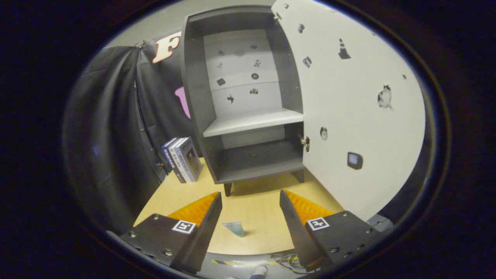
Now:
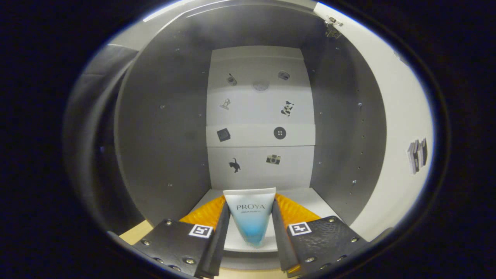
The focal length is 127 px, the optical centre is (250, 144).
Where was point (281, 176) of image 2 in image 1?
[260, 100]
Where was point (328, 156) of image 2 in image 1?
[286, 85]
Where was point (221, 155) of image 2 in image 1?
[221, 94]
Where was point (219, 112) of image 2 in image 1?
[216, 70]
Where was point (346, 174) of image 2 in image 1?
[294, 89]
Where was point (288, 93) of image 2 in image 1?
[257, 56]
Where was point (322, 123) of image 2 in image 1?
[280, 69]
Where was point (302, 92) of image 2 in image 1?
[266, 54]
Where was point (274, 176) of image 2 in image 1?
[256, 101]
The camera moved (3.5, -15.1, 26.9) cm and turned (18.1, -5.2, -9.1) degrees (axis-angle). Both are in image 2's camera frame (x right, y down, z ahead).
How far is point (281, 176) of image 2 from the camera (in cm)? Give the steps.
In image 1: (260, 100)
Lens distortion: too large to triangulate
Depth ≈ 41.1 cm
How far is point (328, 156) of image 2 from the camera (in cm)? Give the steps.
In image 1: (286, 85)
Lens distortion: too large to triangulate
Depth ≈ 31.4 cm
